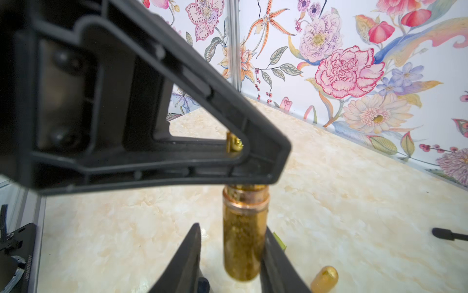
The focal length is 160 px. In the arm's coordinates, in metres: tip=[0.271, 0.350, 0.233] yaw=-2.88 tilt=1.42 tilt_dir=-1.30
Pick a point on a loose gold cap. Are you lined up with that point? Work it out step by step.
Loose gold cap: pixel (324, 278)
Where the gripper would land if it went straight down: (229, 233)
Error right in the picture ≈ 0.109 m
Error up in the picture ≈ 0.027 m (measured in the arm's xy plane; from this camera angle, the point appears below the landing spot)
Picture right, in the arm's axes = (cos(yaw), sin(yaw)) = (cos(-2.88), sin(-2.88)) = (-0.966, -0.259)
Picture up, in the arm's axes = (-sin(yaw), cos(yaw)) = (0.259, -0.966)
Move = error right · picture right + error up · picture up = 0.109 · (-0.966, -0.259) + 0.027 · (0.259, -0.966) = (-0.098, -0.054) m
Target = tip + move = (0.271, 0.350) + (-0.098, -0.054) = (0.173, 0.296) m
Distance to move = √((-0.098)² + (-0.054)²) = 0.112 m
Lined up (within 0.02 m)? 0.112 ≥ 0.02, so no
